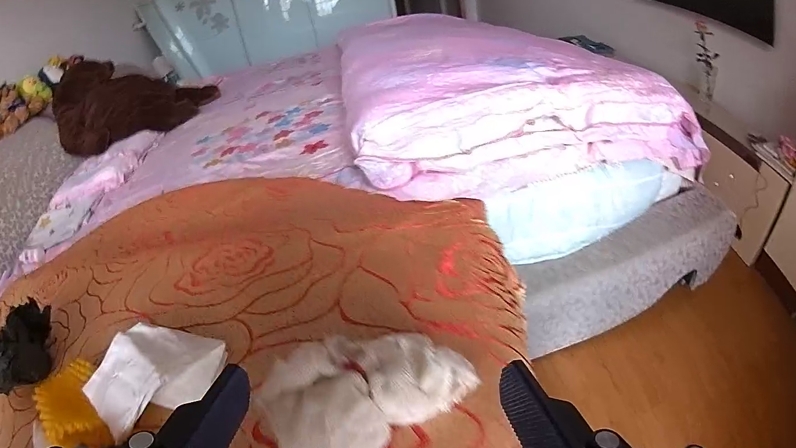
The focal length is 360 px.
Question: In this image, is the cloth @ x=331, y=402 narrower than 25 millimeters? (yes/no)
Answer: No.

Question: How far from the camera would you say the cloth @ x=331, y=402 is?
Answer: 4.9 inches or so.

